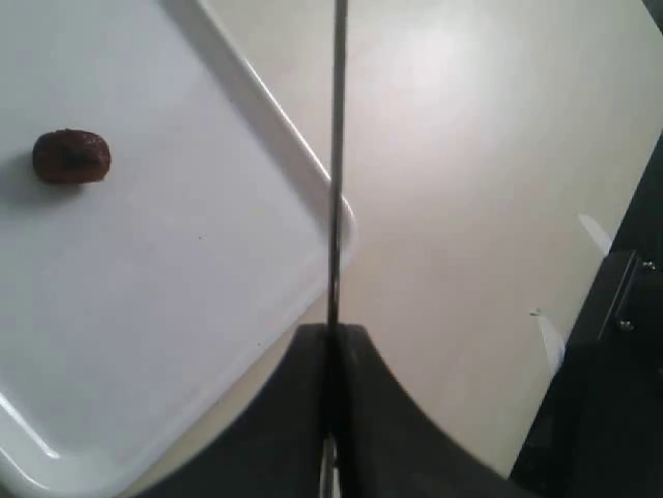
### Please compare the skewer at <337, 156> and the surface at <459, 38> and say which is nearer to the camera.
the skewer at <337, 156>

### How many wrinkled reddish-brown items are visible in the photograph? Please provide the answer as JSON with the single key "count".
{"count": 1}

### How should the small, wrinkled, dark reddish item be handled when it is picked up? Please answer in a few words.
Grip gently to avoid crushing it.

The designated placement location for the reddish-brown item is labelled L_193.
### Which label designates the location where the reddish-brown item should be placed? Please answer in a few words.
Location L_193

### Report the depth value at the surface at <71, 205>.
about 216mm

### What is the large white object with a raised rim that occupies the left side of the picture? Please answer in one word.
Tray

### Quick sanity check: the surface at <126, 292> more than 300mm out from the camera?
no

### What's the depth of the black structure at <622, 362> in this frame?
about 368mm

